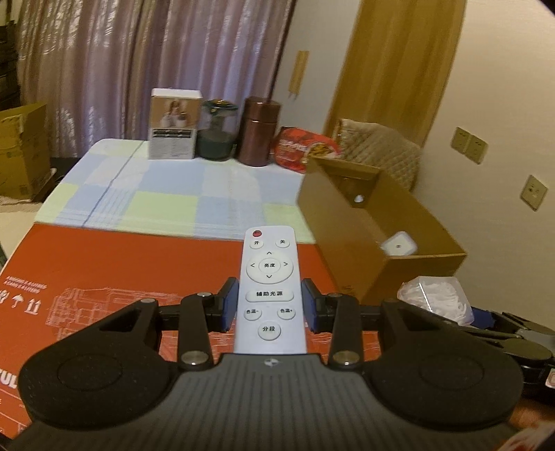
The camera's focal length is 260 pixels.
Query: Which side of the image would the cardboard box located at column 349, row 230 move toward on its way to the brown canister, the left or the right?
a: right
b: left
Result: b: left
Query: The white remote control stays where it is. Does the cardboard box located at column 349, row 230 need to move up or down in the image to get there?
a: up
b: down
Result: b: down
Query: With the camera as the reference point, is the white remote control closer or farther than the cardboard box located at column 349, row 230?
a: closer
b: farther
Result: a: closer
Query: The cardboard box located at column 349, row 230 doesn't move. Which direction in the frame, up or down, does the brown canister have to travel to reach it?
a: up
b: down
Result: b: down
